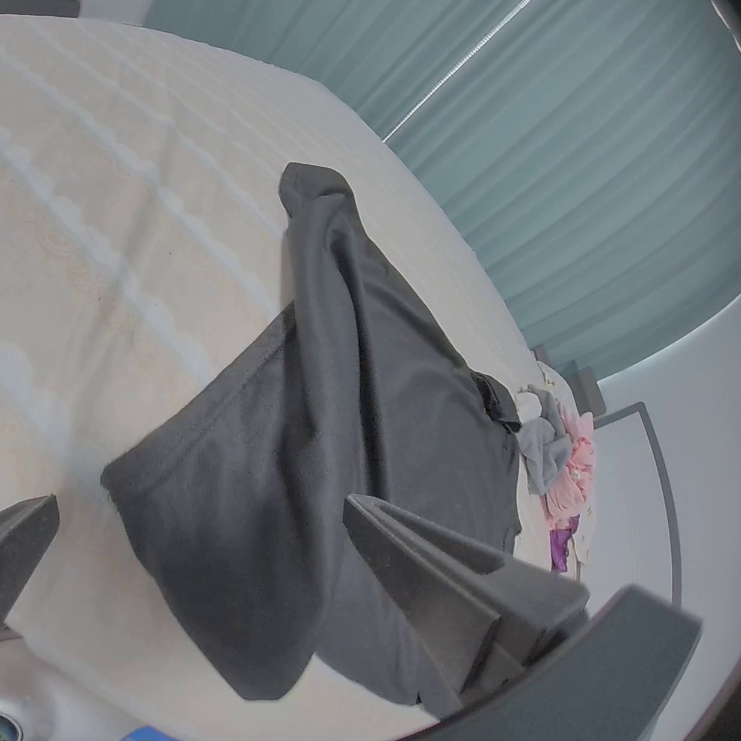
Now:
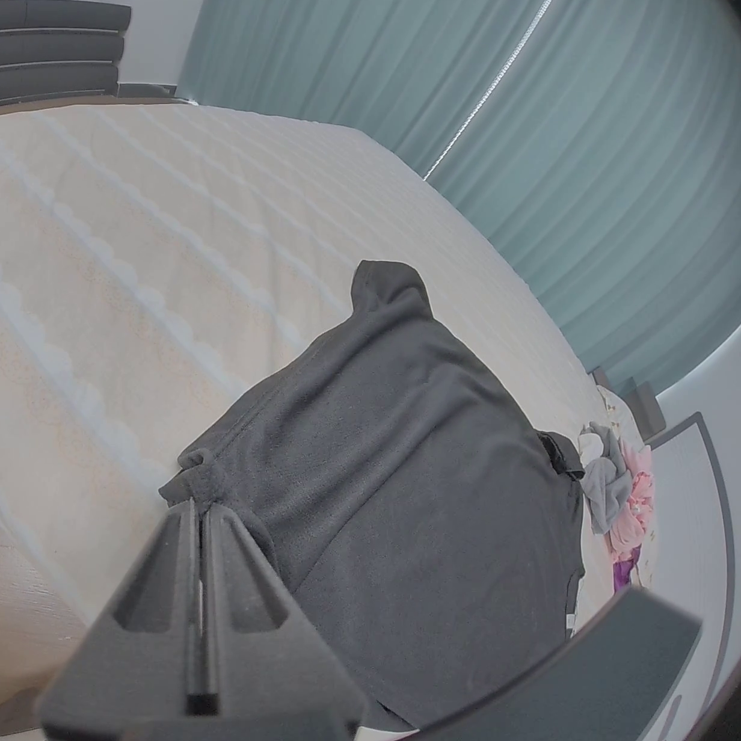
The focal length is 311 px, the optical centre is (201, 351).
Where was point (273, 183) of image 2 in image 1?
[197, 91]
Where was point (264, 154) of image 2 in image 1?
[198, 71]
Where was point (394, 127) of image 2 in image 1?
[357, 86]
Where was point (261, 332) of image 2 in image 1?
[136, 197]
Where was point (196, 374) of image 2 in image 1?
[47, 222]
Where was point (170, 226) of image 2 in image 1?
[63, 105]
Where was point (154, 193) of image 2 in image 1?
[58, 81]
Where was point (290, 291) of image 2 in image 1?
[183, 171]
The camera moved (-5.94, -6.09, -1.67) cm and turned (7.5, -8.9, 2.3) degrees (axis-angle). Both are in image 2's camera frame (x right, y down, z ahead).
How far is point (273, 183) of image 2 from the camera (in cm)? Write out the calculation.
In image 1: (197, 91)
Lens distortion: too large to triangulate
Estimated depth ≈ 38.1 cm
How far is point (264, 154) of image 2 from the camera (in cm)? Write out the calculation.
In image 1: (198, 71)
Lens distortion: too large to triangulate
Estimated depth ≈ 43.9 cm
